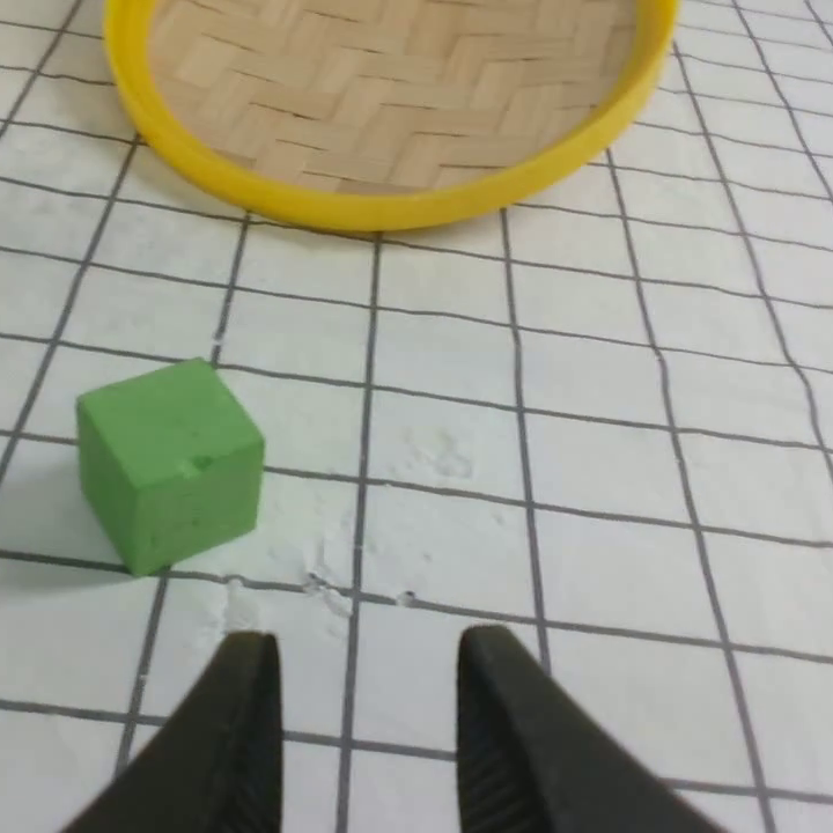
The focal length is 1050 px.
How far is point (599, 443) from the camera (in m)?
0.316
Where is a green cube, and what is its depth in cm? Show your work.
Location: (167, 429)
Opposite edges: (136, 377), (208, 547)
Span in the image = √((208 - 136)² + (547 - 377)²) = 185 px
Actual span ≈ 4.6 cm
Distance from the camera = focal length · actual span / span in the image = 1050 · 4.6 / 185 = 26.1 cm
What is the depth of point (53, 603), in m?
0.250
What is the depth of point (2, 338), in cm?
31.3
